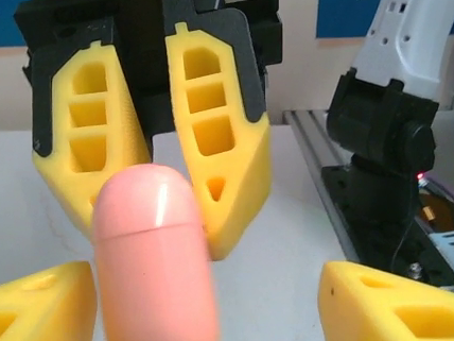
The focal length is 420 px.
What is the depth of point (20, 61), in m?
0.70
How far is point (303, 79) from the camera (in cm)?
70.2
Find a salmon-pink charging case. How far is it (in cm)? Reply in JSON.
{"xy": [152, 258], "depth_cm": 7.8}
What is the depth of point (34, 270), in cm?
38.3
